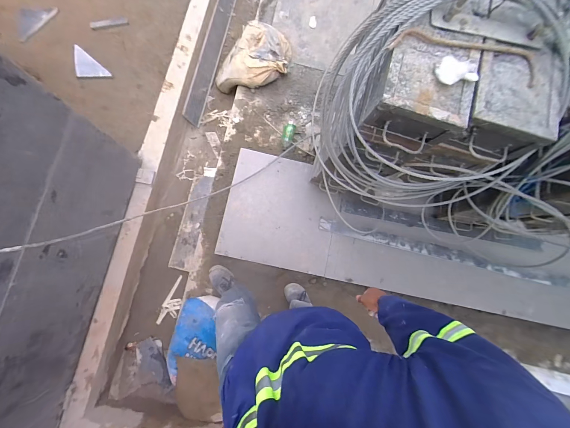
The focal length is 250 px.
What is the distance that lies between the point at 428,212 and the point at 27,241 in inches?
67.43

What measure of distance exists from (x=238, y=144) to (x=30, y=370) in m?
1.322

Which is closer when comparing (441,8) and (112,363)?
(441,8)

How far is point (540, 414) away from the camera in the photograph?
19.0 cm

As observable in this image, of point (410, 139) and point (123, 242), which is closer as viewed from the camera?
point (410, 139)

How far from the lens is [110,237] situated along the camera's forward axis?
49.11 inches

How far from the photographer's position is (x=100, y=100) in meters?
1.517

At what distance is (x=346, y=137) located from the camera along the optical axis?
77.9cm

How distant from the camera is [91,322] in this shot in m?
1.249

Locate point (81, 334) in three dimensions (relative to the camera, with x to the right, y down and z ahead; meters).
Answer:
(-0.963, 0.570, 1.202)

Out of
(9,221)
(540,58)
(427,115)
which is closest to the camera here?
(427,115)

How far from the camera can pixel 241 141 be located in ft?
4.893

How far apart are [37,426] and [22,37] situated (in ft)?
6.654

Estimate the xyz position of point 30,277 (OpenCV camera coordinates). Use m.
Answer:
(-0.862, 0.214, 0.860)

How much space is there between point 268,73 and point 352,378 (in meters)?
1.556

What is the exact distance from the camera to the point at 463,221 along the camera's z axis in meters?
1.381

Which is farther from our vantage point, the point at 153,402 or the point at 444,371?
the point at 153,402

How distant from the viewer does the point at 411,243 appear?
1.433 meters

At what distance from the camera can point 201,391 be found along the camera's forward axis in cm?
126.9

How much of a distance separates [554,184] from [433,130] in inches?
22.49

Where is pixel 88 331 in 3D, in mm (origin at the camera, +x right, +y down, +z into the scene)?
(-960, 574, 1242)

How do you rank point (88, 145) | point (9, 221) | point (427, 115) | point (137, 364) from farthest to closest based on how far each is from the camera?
point (137, 364), point (88, 145), point (9, 221), point (427, 115)

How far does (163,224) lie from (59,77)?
1.037m
